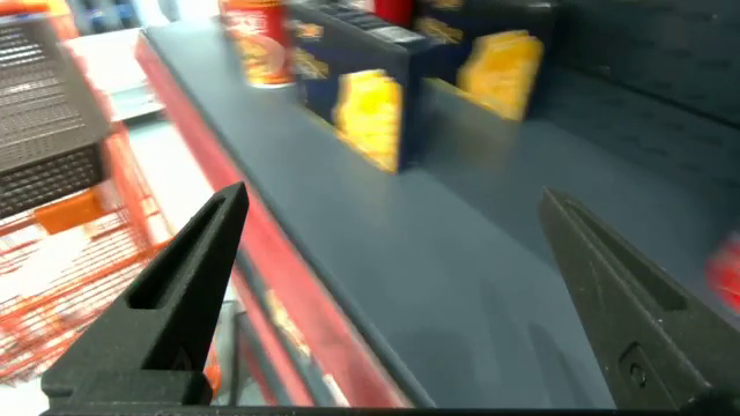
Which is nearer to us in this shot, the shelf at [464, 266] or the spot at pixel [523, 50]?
For the shelf at [464, 266] versus the spot at pixel [523, 50], closer to the camera is the shelf at [464, 266].
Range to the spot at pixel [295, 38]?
The distance from the camera to the spot at pixel [295, 38] is 34.1 cm.
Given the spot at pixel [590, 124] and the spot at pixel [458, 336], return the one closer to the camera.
In this photo, of the spot at pixel [590, 124] and the spot at pixel [458, 336], the one closer to the camera is the spot at pixel [458, 336].
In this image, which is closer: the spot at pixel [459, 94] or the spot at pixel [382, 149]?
Of the spot at pixel [459, 94] and the spot at pixel [382, 149], the camera is closer to the spot at pixel [382, 149].
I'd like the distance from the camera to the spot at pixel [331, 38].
The picture puts the spot at pixel [331, 38] at a depth of 30.4 cm.
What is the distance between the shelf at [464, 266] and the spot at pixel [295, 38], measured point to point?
Between the shelf at [464, 266] and the spot at pixel [295, 38], the distance is 24.8 cm.
